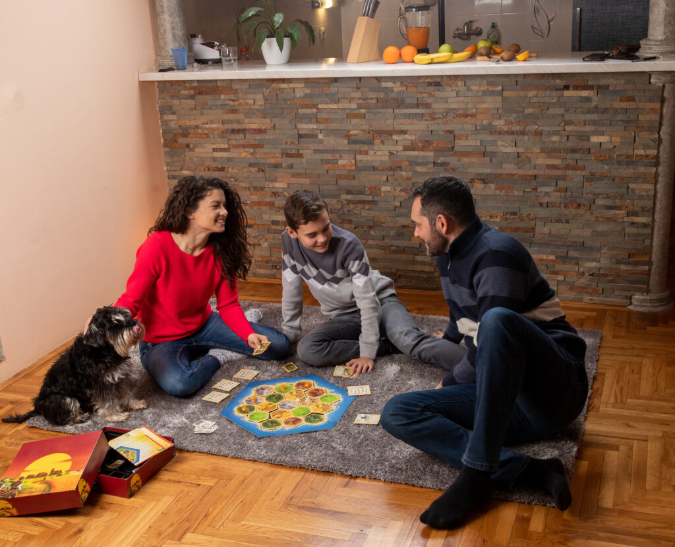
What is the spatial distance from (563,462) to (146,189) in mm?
2966

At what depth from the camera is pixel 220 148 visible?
4.25m

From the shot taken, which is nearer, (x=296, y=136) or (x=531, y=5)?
(x=296, y=136)

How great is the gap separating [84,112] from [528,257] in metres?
2.57

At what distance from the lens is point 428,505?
87.7 inches

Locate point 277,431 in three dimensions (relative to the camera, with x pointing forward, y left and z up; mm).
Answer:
(2688, 229, -606)

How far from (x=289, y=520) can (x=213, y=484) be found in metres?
0.35

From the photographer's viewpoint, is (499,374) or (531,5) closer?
(499,374)

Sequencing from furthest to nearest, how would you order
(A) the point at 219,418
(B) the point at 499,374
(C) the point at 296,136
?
(C) the point at 296,136 → (A) the point at 219,418 → (B) the point at 499,374

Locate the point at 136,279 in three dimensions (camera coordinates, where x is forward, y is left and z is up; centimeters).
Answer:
(300, 86, -3)

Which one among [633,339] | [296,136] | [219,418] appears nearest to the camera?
[219,418]

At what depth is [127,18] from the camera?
4.04 metres

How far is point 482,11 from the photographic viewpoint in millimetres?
5398

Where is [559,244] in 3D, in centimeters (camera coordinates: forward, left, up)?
(379, -121, 16)

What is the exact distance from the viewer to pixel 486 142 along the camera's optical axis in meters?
3.74

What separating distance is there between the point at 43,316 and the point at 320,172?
169 centimetres

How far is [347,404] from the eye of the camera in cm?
285

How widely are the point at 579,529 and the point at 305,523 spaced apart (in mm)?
828

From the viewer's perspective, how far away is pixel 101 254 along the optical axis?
3.92 meters

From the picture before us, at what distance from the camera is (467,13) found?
5.42 metres

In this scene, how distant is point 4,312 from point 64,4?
158 centimetres

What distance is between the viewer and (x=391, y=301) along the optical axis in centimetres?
339

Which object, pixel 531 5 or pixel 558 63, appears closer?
pixel 558 63
